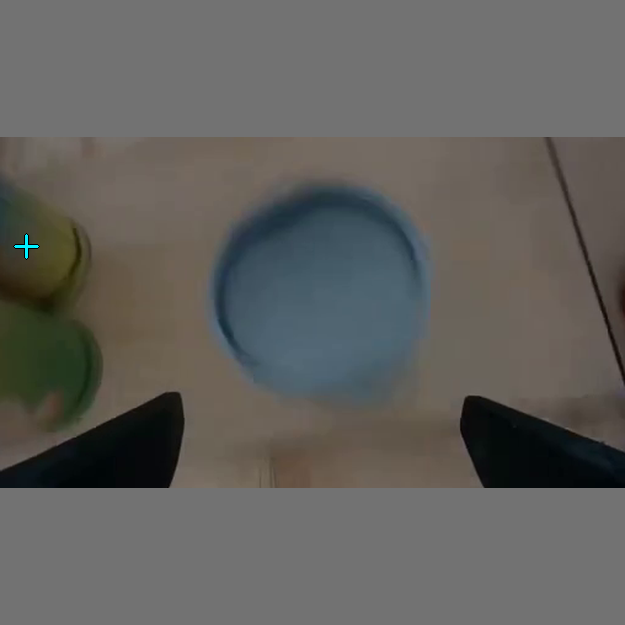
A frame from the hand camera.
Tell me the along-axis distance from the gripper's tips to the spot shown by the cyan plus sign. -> 11.0 cm.
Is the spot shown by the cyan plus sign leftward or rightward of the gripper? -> Left.
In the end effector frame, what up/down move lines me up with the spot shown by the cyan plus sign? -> Up 3.5 cm.
